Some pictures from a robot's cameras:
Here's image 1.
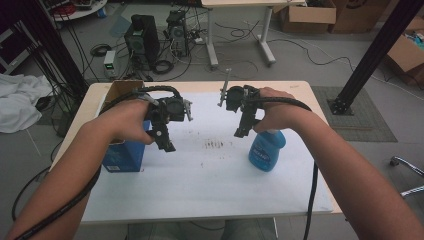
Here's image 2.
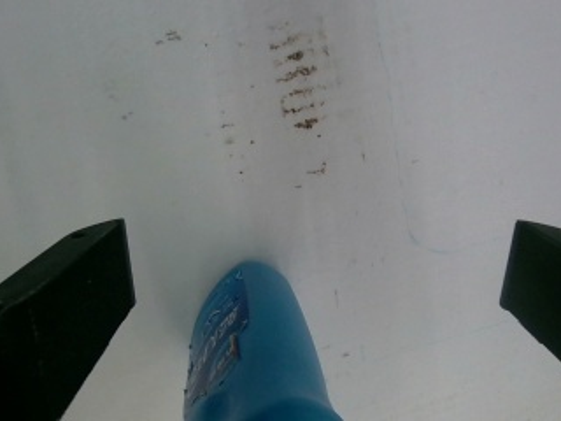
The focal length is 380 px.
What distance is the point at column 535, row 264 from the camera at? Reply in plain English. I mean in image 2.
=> Looks like 3.4 in.
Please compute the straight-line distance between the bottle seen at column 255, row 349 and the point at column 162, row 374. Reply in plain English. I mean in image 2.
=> Just about 5.6 in.
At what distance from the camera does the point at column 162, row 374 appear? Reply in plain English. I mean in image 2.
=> I'd say 10.8 in.
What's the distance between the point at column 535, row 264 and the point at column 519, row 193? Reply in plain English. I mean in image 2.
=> Just about 9.7 in.
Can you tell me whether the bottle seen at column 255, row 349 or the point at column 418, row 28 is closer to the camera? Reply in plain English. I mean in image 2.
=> The closer one is the bottle seen at column 255, row 349.
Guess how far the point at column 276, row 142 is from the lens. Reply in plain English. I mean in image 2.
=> Roughly 10.3 in.
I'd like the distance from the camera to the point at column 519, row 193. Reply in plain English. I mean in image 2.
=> It's about 11.5 in away.
